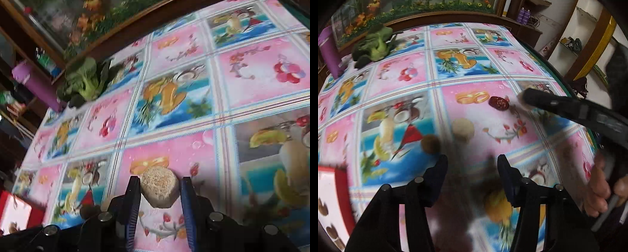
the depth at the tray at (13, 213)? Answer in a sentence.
The distance between the lens and the tray at (13, 213) is 32.5 centimetres.
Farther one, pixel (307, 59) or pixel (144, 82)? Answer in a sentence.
Given pixel (307, 59) and pixel (144, 82), the farther one from the lens is pixel (144, 82).
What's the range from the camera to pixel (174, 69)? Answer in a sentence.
From where the picture was taken, pixel (174, 69) is about 30.9 centimetres away.
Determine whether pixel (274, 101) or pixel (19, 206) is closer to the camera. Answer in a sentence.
For pixel (274, 101) versus pixel (19, 206), closer to the camera is pixel (274, 101).
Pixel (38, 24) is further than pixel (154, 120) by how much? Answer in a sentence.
From the viewpoint, pixel (38, 24) is farther than pixel (154, 120) by approximately 86.5 centimetres.
